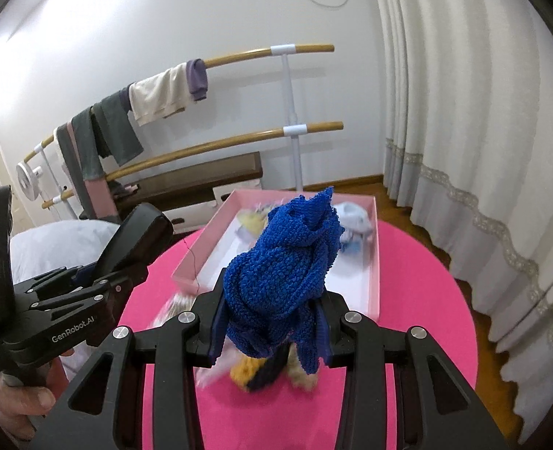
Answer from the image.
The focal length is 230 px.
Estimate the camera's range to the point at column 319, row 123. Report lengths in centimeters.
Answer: By my estimate, the point at column 319, row 123 is 118.9 centimeters from the camera.
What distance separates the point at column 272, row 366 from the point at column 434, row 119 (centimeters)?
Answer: The point at column 434, row 119 lies at a distance from the point at column 272, row 366 of about 130.8 centimeters.
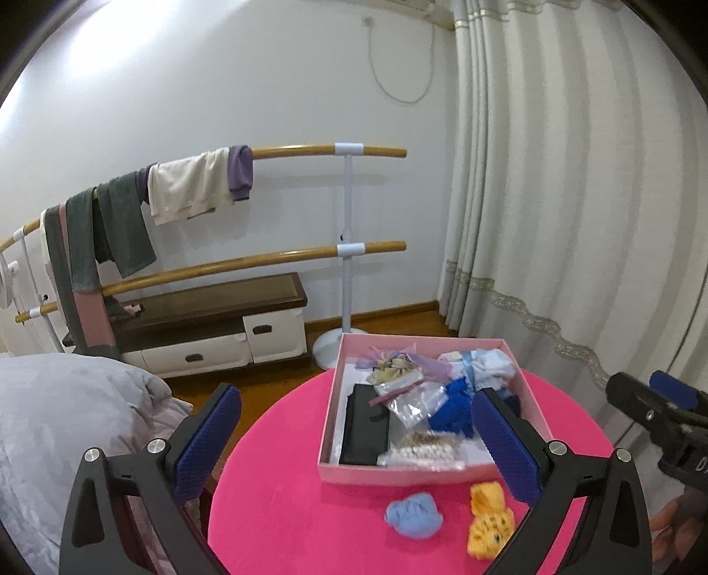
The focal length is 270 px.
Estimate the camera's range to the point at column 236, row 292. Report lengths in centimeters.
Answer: By my estimate, the point at column 236, row 292 is 136.1 centimeters from the camera.
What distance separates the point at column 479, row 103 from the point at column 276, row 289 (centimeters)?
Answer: The point at column 276, row 289 lies at a distance from the point at column 479, row 103 of about 150.2 centimeters.
